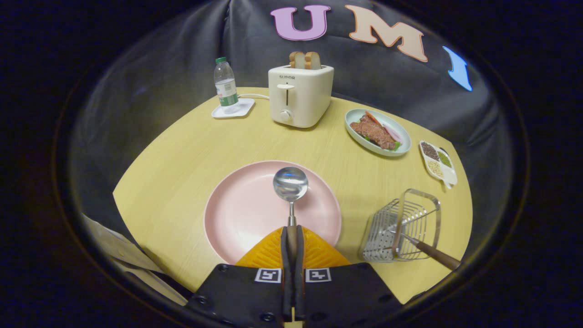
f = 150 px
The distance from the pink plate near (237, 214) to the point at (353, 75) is 69.1 centimeters.
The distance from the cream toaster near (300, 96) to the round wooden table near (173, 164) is 38.1 centimeters.
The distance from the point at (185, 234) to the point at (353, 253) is 30.0 centimeters.
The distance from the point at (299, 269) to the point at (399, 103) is 71.7 centimeters.
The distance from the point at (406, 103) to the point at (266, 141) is 61.0 centimeters.
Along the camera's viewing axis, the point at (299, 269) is 7.3 centimeters out.
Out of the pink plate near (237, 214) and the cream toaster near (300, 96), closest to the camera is the pink plate.
